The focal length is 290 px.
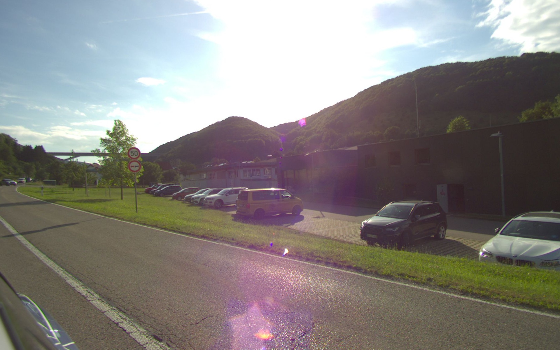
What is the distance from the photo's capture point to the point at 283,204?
65.1ft

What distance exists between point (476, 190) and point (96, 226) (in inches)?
876

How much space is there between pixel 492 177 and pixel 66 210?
84.0 ft

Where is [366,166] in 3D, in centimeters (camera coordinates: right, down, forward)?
(867, -73, 2769)

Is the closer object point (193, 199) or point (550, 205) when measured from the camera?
point (550, 205)

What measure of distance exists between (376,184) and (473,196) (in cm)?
801

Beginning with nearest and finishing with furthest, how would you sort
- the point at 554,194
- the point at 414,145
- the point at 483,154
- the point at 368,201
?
the point at 554,194 → the point at 483,154 → the point at 414,145 → the point at 368,201

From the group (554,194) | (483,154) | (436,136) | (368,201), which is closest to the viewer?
(554,194)

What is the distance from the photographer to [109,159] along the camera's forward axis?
27725 mm

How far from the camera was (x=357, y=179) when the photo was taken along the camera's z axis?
28.5m

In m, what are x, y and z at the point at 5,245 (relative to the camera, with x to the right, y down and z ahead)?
(-6.41, 1.64, 6.90)

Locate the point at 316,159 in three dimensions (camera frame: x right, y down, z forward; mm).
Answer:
(4605, -1595, 33249)

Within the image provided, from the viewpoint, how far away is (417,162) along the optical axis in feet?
77.0

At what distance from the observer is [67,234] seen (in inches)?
323

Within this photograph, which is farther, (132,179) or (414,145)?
(132,179)

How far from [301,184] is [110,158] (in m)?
20.1

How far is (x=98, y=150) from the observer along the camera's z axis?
93.1 feet

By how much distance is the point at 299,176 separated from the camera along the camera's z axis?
1313 inches

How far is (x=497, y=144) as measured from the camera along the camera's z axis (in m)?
18.8

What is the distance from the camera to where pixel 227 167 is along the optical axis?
192 ft

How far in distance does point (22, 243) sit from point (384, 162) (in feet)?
81.0

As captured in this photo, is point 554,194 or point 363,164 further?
point 363,164

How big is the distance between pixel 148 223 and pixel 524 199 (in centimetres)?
2099
